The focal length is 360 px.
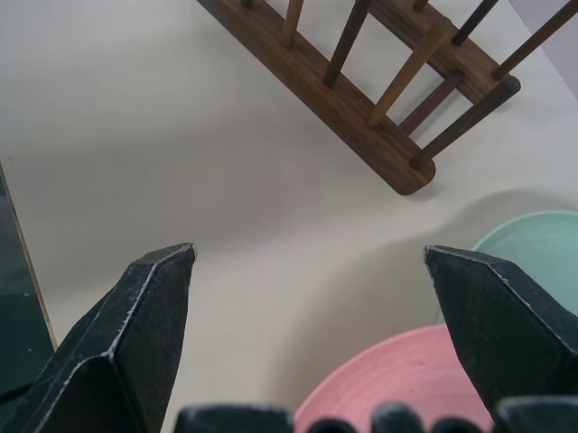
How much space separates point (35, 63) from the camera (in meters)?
0.210

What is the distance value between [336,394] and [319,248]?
0.080 meters

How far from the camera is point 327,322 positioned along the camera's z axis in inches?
7.90

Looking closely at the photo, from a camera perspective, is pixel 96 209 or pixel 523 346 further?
pixel 96 209

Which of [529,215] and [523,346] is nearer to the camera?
[523,346]

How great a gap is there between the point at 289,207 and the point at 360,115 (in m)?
0.075

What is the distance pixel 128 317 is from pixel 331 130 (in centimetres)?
20.1

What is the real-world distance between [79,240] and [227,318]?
89 mm

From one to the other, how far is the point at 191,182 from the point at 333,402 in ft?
0.457

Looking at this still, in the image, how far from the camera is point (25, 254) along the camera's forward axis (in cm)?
18.1

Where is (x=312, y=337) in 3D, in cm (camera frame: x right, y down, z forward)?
(1.6, 6.7, 19.7)

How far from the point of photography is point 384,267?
0.713 feet

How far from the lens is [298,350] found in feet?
0.634

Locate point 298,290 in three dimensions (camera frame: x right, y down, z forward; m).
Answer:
(0.008, 0.043, 0.203)

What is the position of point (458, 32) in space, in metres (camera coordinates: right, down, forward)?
(0.125, -0.132, 0.253)

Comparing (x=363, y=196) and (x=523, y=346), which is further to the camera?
(x=363, y=196)

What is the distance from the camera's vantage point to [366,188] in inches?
9.08

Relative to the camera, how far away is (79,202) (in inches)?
7.61

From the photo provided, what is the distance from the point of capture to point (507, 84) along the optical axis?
0.149 metres

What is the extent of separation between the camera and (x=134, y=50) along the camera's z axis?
0.226 meters

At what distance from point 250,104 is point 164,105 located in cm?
5.4
